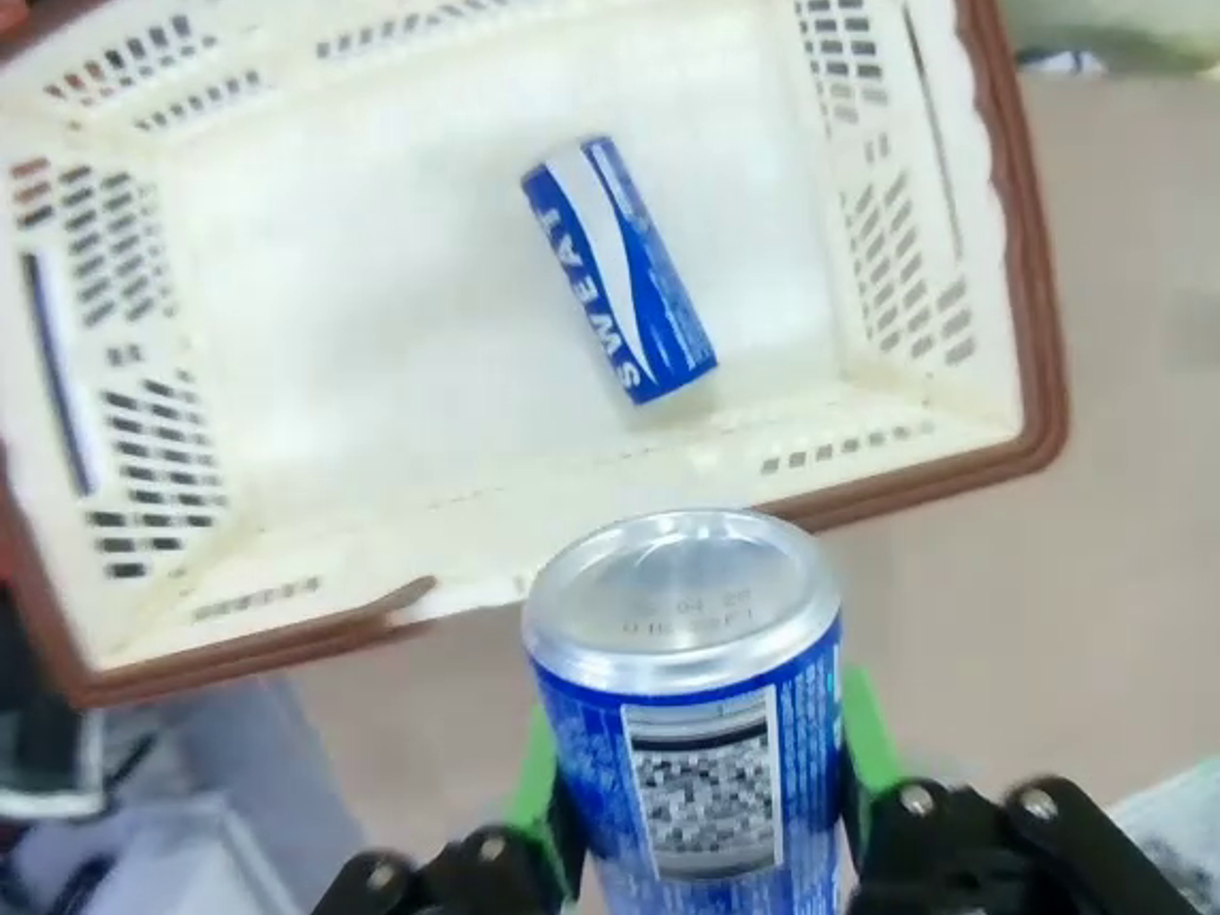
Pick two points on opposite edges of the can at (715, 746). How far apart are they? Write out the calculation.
Physical size ≈ 4.4 cm
Edge pixels: (557, 749), (840, 745)
Size in the image = √((840 − 557)² + (749 − 745)²) = 283 px
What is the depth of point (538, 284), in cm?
39.8
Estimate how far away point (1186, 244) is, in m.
0.482
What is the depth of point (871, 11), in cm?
27.2
